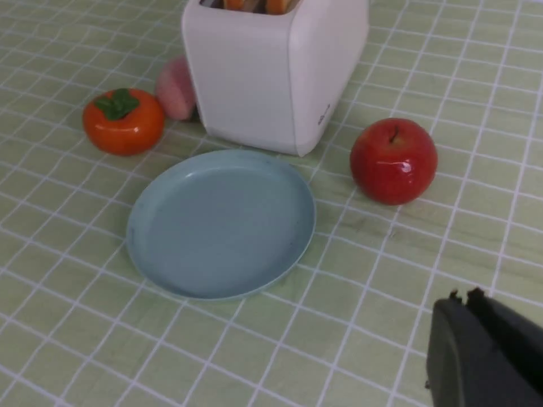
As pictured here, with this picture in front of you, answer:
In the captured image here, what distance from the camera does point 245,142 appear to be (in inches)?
21.92

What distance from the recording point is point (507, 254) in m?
0.46

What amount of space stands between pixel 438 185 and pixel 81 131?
0.43 meters

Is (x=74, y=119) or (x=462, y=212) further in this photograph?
(x=74, y=119)

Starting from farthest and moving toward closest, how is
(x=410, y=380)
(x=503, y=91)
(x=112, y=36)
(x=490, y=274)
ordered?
(x=112, y=36), (x=503, y=91), (x=490, y=274), (x=410, y=380)

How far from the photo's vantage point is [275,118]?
1.676 ft

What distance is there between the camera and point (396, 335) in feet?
1.40

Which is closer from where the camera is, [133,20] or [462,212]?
[462,212]

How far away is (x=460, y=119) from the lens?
58.6cm

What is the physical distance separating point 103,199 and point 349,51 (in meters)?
0.32

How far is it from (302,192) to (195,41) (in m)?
0.18

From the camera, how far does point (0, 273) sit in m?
0.52

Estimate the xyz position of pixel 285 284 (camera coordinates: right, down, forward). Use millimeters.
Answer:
(13, 75, 469)

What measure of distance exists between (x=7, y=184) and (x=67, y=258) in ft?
0.50

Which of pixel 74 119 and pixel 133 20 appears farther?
pixel 133 20

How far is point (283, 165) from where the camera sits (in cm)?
54.5

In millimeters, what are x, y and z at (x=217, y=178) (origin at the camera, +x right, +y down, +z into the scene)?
(-59, -28, 562)

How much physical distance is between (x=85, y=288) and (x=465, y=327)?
1.514 feet

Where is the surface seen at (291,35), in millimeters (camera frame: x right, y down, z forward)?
(17, -143, 440)

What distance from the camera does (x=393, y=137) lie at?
477 millimetres

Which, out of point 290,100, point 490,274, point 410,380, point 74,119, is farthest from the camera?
point 74,119

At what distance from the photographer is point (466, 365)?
0.08 metres

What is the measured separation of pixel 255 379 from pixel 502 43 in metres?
0.53
